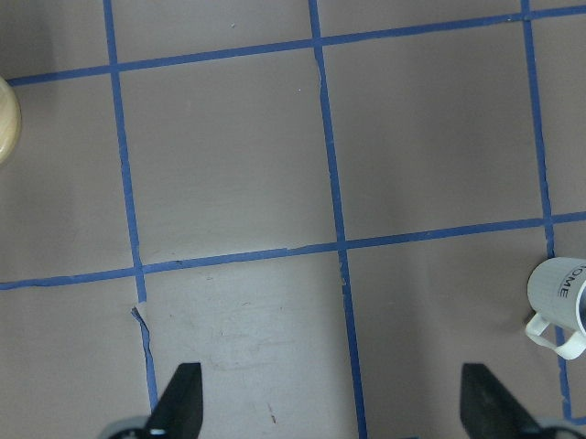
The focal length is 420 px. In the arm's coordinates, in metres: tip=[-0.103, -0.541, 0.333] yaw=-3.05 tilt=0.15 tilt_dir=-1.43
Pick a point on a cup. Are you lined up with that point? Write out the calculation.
Cup: pixel (556, 285)
Going straight down, the gripper lands at: (311, 279)
Gap right in the image ≈ 0.251 m
Gap up in the image ≈ -0.005 m
Image right, in the arm's axes = (cos(yaw), sin(yaw)) = (cos(-3.05), sin(-3.05)) = (-0.996, -0.091)
Image up, in the arm's axes = (-sin(yaw), cos(yaw)) = (0.091, -0.996)
Move = gap right × image right + gap up × image up = 0.251 × (-0.996, -0.091) + (-0.005) × (0.091, -0.996) = (-0.250, -0.018) m
New position = tip + move = (-0.103, -0.541) + (-0.250, -0.018) = (-0.353, -0.559) m
Length of the move = √((-0.250)² + (-0.018)²) = 0.251 m
Lined up (within 0.02 m)? 0.251 ≥ 0.02, so no
